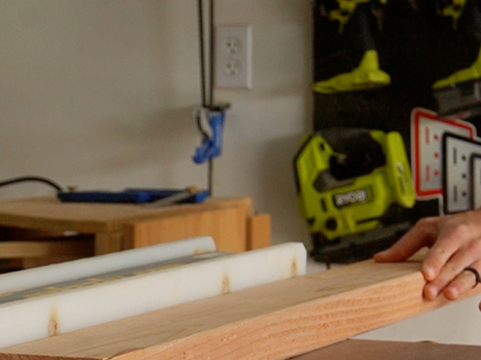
- How much is the width of the green and yellow power tool at pixel [354, 191] in metres? Answer in JSON.
- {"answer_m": 0.23}
- The blue clamp at pixel [210, 132] to the green and yellow power tool at pixel [354, 191], how far in metres? Answer in JSON.
- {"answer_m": 0.28}
